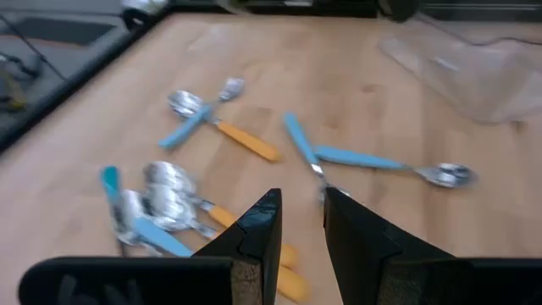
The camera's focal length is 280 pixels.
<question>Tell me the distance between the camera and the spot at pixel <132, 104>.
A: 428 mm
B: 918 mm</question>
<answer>A</answer>
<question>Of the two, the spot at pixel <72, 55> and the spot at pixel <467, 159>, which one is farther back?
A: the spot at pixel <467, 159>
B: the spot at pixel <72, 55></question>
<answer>B</answer>
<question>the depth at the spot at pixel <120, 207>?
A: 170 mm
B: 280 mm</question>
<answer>B</answer>
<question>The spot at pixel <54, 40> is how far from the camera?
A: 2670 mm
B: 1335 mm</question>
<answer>A</answer>
